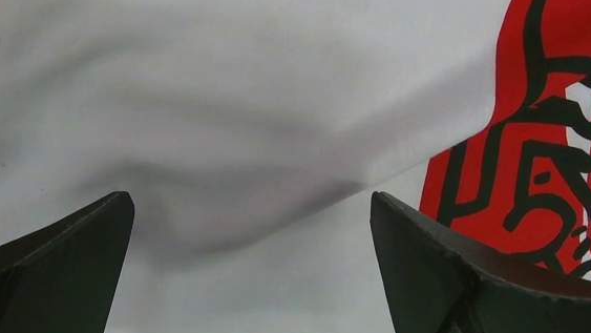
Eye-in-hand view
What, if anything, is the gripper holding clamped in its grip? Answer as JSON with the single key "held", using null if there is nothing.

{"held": null}

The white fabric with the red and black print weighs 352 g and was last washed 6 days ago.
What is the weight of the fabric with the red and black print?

The fabric weighs 352 g.

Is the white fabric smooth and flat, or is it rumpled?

Rumpled

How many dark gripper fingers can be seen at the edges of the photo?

Two

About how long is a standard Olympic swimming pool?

50 metres

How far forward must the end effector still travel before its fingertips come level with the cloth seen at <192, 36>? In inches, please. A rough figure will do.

2 in.

